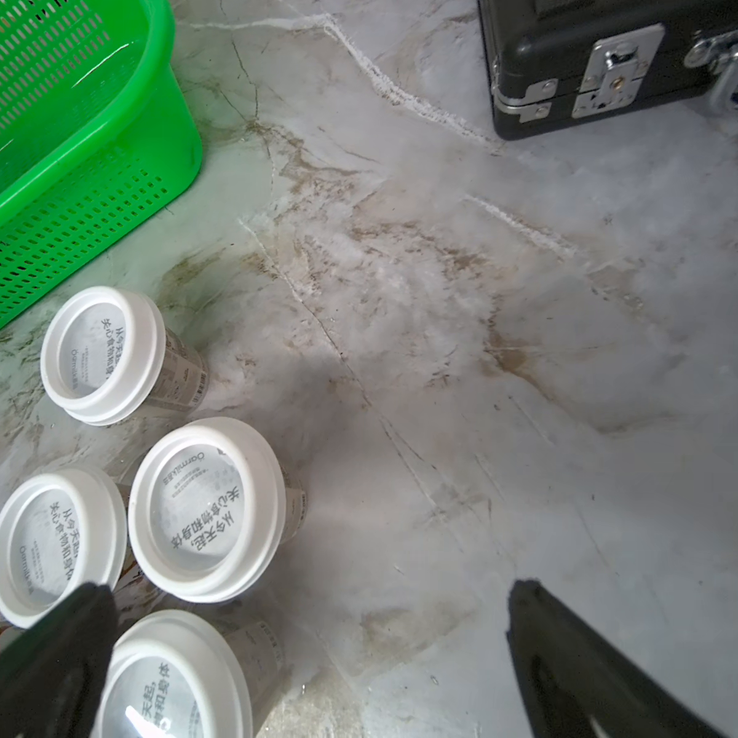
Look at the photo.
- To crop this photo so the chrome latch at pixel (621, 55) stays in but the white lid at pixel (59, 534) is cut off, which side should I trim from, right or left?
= left
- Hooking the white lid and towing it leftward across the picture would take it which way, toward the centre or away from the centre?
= away from the centre
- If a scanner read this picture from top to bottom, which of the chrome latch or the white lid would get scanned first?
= the chrome latch
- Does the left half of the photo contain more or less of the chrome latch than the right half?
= less
